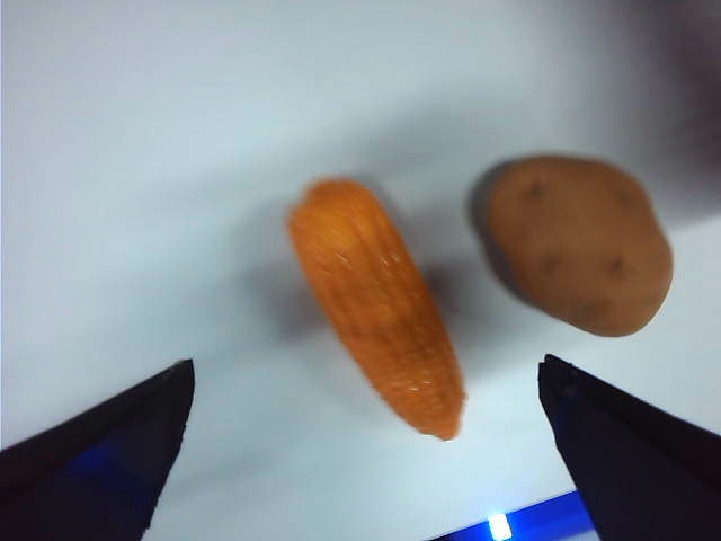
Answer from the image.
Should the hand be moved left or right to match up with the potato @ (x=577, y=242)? Right
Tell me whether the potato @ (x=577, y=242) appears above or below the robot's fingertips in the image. Above
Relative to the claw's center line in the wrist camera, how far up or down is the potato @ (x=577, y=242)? Up by 10 mm
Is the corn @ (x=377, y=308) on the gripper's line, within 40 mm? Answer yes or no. Yes
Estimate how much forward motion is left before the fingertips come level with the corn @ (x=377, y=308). 82 mm
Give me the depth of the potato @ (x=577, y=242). 206 mm
